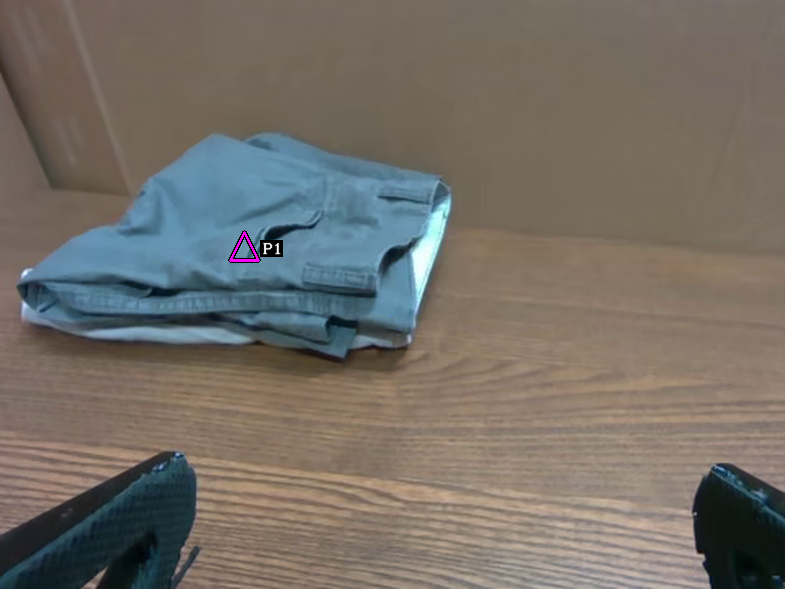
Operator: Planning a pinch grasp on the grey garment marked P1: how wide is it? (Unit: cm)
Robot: 27.3 centimetres
